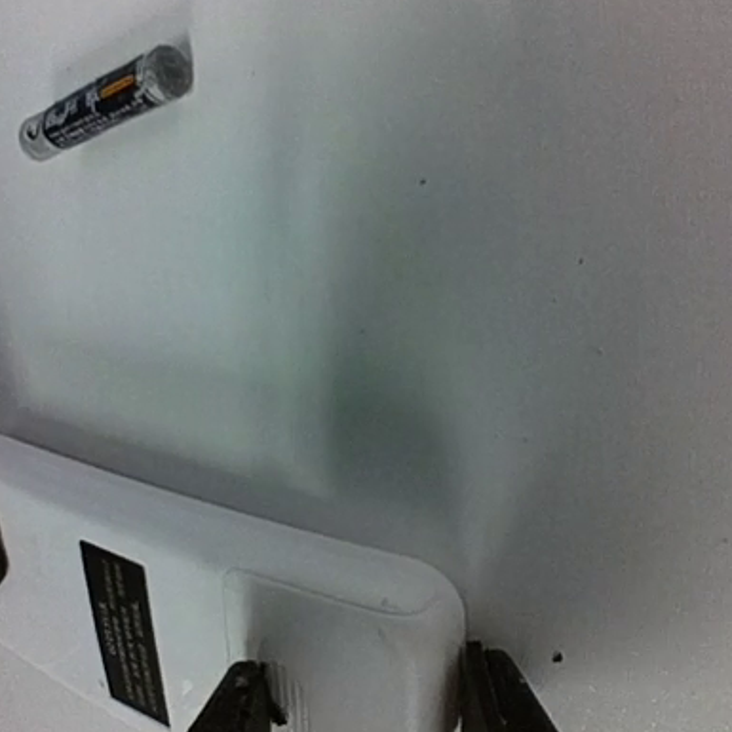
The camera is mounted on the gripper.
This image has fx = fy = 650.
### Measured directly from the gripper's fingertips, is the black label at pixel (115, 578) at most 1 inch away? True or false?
false

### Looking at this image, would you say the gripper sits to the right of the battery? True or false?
true

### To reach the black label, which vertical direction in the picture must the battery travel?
down

